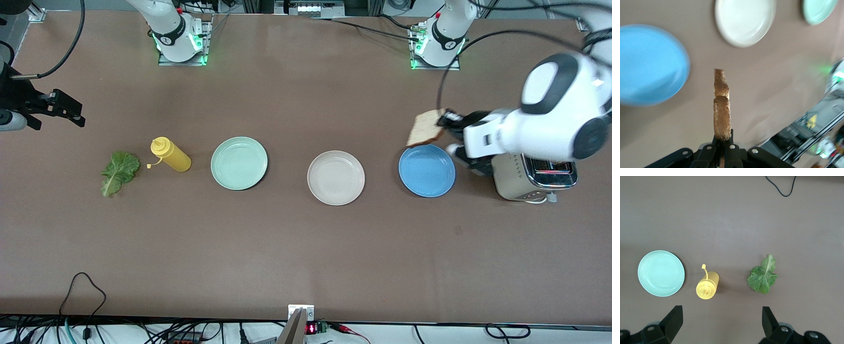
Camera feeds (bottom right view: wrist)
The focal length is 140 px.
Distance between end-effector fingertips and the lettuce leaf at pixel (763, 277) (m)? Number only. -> 0.433
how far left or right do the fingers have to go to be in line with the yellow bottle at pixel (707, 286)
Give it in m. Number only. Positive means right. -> -0.065
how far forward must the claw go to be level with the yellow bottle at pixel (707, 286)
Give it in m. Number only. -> 0.251
